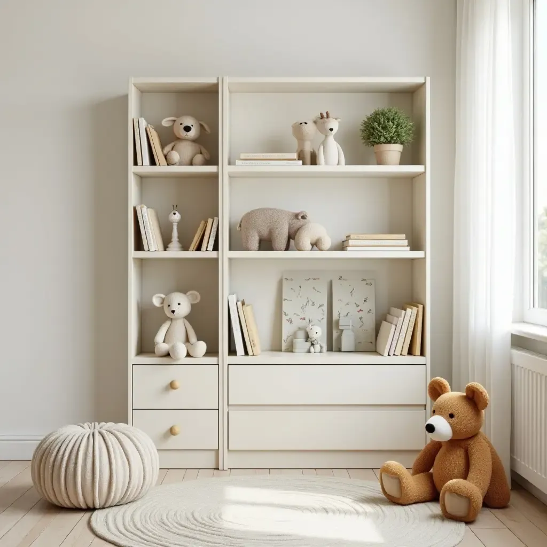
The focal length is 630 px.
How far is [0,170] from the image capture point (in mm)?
3217

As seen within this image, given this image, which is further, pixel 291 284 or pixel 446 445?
pixel 291 284

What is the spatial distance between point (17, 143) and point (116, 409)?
1.46m

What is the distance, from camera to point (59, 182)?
10.6ft

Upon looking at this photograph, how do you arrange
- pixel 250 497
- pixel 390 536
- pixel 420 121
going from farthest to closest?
1. pixel 420 121
2. pixel 250 497
3. pixel 390 536

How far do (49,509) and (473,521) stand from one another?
1.62 metres

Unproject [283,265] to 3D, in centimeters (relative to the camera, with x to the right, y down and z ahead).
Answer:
(5, -4, 325)

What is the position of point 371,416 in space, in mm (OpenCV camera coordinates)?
(465, 677, 2977)

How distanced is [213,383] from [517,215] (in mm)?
1598

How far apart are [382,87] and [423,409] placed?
5.19 feet

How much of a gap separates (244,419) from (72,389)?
94 centimetres

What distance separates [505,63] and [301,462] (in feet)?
6.63

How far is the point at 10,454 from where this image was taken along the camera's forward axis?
318cm

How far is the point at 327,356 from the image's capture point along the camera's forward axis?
10.0 feet

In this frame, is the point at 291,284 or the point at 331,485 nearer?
the point at 331,485

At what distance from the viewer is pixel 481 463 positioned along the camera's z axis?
7.86 feet

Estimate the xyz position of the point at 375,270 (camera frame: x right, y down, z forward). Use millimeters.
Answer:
(530, -18, 3256)

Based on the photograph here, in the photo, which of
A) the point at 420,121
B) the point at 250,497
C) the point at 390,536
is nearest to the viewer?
the point at 390,536

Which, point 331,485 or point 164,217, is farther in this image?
point 164,217

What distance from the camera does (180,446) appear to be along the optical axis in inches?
117

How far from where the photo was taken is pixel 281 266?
3.25 metres

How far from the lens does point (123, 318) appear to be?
10.6ft

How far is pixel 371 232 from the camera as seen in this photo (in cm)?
325
